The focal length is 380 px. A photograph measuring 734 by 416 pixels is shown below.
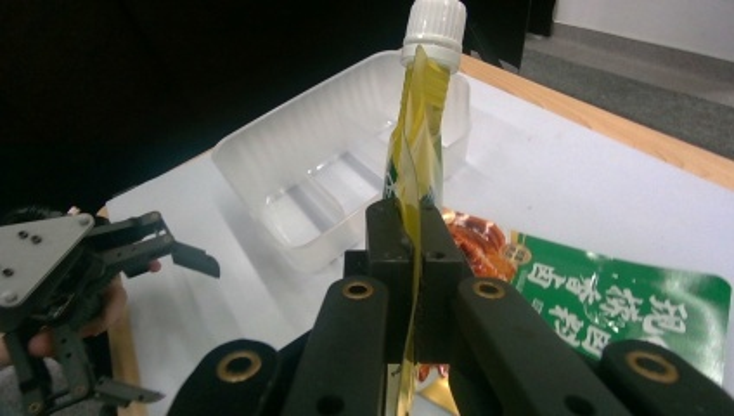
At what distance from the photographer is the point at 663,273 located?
271 mm

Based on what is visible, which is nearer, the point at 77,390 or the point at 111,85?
the point at 77,390

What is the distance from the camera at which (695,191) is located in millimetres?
329

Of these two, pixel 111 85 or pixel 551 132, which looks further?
pixel 111 85

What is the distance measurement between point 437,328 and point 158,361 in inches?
13.18

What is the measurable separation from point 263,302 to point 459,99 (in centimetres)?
27.2

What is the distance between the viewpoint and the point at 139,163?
1.223 meters

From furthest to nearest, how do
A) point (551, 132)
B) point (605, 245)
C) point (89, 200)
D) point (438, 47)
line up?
point (89, 200)
point (551, 132)
point (605, 245)
point (438, 47)

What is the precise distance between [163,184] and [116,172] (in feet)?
2.877

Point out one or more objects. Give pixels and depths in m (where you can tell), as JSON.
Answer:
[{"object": "green packet", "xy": [620, 300], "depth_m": 0.270}, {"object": "pouch", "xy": [418, 137]}]

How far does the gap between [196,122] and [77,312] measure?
1.128 m

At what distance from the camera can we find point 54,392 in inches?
10.01

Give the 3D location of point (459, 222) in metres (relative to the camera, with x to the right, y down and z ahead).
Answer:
(0.088, 0.013, 0.351)

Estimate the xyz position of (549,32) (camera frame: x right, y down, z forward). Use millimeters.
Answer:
(852, -816, 1723)

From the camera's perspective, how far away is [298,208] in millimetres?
417

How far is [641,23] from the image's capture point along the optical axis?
1.411 meters

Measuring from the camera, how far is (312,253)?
1.067 ft

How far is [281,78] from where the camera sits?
1.352 m
